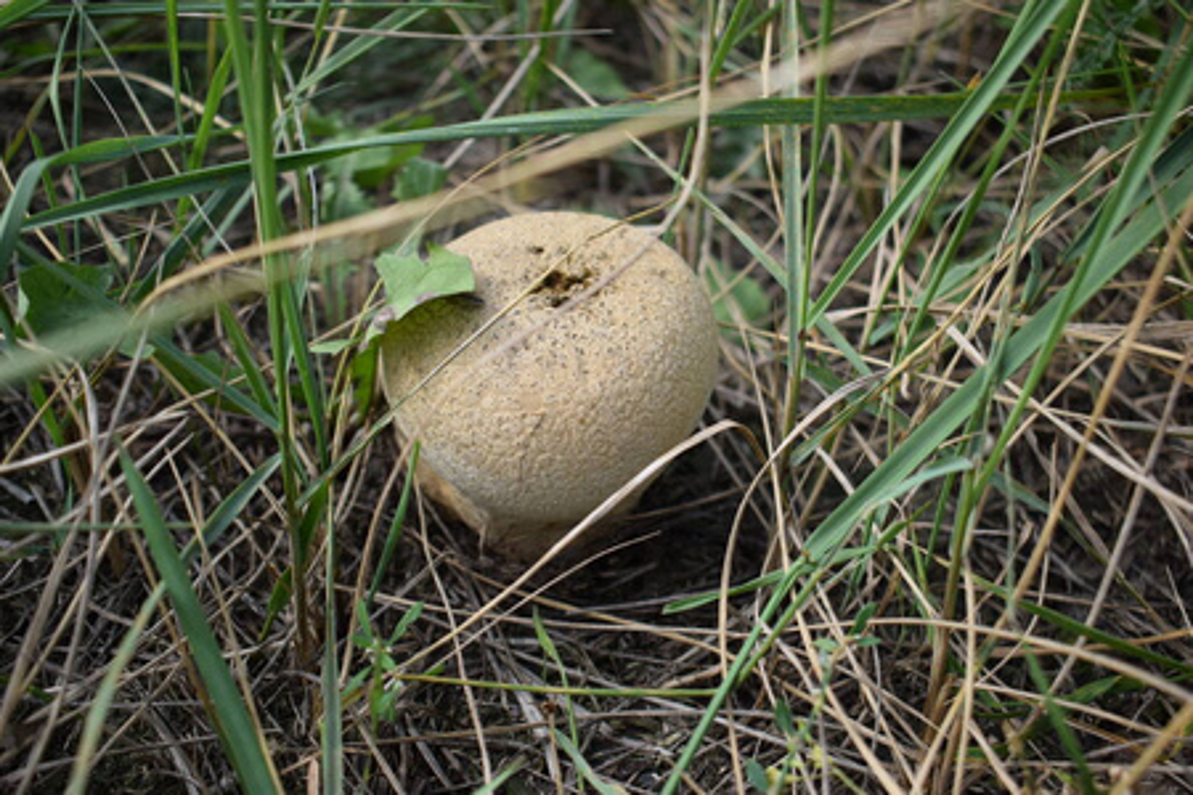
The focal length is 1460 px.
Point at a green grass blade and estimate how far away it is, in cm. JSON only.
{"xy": [520, 125], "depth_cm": 37.3}
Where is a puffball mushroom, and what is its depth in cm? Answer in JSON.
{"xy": [550, 374], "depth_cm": 37.3}
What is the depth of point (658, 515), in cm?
45.9
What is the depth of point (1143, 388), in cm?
47.4
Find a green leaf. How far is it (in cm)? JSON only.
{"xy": [422, 279], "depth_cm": 38.0}
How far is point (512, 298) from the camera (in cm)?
38.7
